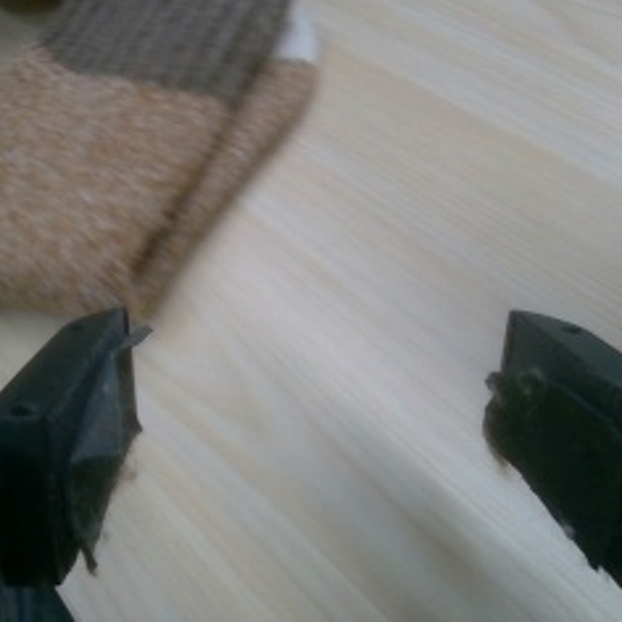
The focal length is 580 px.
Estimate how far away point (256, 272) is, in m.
0.177
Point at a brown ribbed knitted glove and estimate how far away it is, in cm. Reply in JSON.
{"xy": [25, 214], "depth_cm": 16.9}
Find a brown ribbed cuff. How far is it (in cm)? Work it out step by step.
Location: (180, 38)
Edges: (43, 46), (272, 46)
Apparent size = 272 - 43 = 229 px
Actual size ≈ 8.4 cm
Depth = focal length * actual size / apparent size = 580 * 8.4 / 229 = 21.3 cm
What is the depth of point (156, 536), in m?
0.141
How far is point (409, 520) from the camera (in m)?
0.134
